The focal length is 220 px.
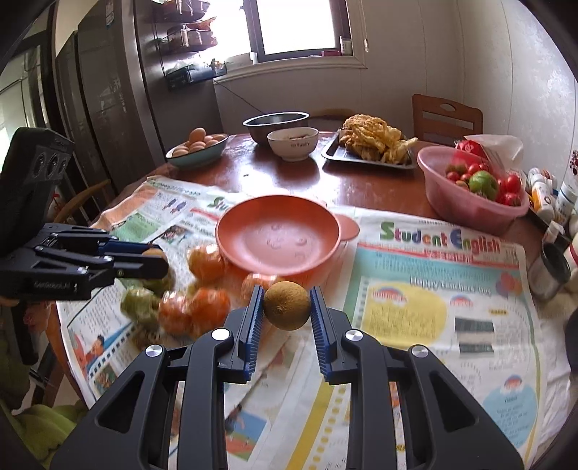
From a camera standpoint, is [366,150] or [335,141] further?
[335,141]

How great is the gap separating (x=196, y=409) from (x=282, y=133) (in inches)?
21.49

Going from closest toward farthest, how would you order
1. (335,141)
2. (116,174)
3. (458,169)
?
1. (458,169)
2. (335,141)
3. (116,174)

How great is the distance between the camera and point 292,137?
1.662 ft

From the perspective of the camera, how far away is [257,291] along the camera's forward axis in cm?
11.1

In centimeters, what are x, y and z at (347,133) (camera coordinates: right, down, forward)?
(16.2, -27.7, 52.6)

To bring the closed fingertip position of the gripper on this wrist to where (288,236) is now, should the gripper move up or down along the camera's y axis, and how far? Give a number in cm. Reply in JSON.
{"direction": "up", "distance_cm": 3.9}

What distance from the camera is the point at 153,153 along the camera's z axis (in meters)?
0.800

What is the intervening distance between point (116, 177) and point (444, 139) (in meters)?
1.803

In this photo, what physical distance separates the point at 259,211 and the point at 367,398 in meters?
0.280

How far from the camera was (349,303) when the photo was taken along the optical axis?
197 mm

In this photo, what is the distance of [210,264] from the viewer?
21.8cm

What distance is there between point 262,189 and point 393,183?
0.239 meters

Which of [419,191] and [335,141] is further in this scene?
[335,141]

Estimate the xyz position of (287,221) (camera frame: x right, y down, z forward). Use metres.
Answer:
(0.001, -0.024, 0.299)

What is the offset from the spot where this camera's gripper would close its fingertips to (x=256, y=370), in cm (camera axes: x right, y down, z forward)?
(-2.5, 7.1, 2.8)

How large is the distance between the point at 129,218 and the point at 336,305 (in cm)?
42.9

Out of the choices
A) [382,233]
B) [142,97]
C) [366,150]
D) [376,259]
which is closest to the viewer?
[376,259]

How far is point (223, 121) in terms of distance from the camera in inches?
49.08

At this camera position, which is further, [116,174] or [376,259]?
[116,174]

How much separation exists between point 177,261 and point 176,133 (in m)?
0.925

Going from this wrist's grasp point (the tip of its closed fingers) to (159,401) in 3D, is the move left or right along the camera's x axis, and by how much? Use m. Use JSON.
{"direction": "left", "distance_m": 0.041}

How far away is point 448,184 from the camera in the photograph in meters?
0.216

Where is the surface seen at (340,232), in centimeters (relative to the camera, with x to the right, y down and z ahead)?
(5.8, -0.7, 23.5)

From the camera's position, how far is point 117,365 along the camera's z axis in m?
0.154

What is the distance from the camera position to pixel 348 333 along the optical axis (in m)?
0.079

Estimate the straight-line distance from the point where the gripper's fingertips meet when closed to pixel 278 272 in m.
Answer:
0.102
